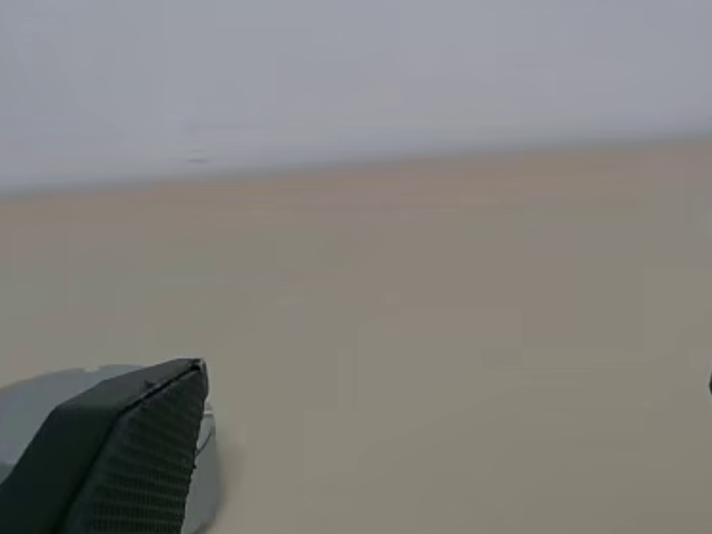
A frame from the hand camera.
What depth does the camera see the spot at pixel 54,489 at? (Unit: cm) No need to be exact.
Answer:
Roughly 7 cm.
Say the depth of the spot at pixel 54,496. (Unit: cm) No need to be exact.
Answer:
The depth is 6 cm.
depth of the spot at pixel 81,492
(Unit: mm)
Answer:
That's 65 mm.
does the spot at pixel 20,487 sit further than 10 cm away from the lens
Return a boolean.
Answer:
false
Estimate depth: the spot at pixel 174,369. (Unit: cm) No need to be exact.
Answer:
It's about 10 cm away.
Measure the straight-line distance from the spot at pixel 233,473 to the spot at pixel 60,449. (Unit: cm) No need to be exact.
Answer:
Best guess: 20 cm.
